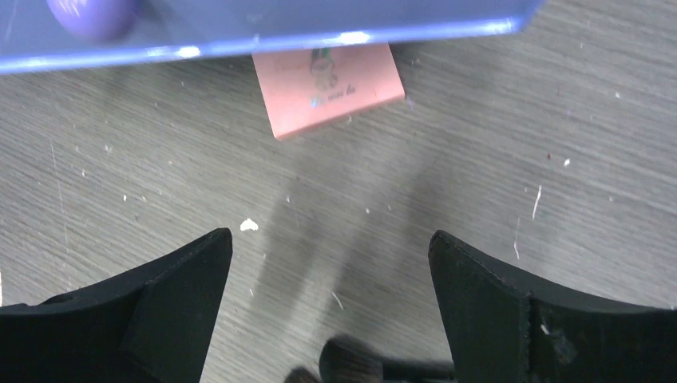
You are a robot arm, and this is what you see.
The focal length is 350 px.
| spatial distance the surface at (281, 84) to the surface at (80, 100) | 14.0 centimetres |
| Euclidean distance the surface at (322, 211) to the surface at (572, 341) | 13.9 centimetres |
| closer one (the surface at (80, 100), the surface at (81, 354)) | the surface at (81, 354) |
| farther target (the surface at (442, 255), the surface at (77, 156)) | the surface at (77, 156) |
